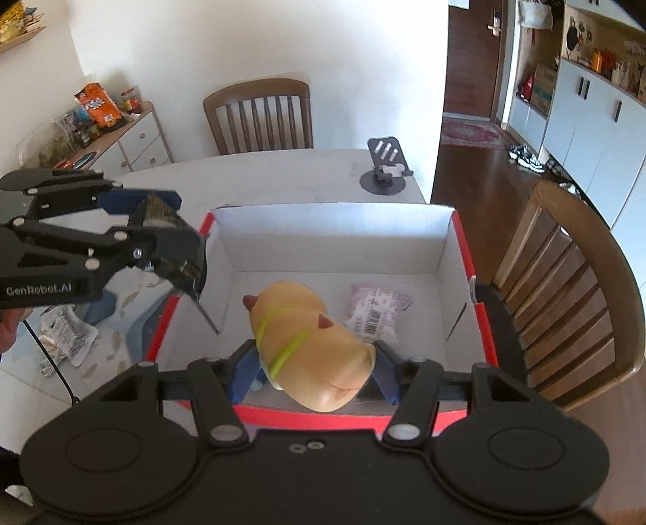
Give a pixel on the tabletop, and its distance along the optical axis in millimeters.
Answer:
[282, 177], 554 millimeters

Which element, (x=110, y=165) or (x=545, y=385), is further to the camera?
(x=110, y=165)

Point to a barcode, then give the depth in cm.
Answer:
[375,315], 29.0 cm

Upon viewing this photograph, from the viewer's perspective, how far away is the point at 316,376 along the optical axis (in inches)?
4.50

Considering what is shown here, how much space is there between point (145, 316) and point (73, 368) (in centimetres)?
15.6

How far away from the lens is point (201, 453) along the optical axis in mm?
49

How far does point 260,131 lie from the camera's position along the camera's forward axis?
119.6 cm

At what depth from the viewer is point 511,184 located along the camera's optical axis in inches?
67.72

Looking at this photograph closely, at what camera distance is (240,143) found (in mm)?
1232

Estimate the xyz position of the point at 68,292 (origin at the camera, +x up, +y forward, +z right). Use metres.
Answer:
(-0.006, 0.095, -0.105)

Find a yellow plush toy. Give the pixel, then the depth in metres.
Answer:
(311, 343), 0.119 metres

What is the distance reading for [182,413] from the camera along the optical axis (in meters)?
0.290

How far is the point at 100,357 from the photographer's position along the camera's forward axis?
34.2 centimetres

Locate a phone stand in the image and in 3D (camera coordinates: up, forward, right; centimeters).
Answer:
[383, 169], at (17.4, 45.9, 10.8)

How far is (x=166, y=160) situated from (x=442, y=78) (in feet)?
4.286

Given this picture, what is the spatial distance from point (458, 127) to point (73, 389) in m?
2.959

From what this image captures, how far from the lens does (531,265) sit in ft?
1.917

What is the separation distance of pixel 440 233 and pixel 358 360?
0.257 m

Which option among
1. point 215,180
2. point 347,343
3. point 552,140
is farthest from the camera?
point 552,140

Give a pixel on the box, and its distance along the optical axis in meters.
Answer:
[440,242], 0.334 meters

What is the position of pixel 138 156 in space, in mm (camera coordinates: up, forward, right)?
(516, 1048, -759)
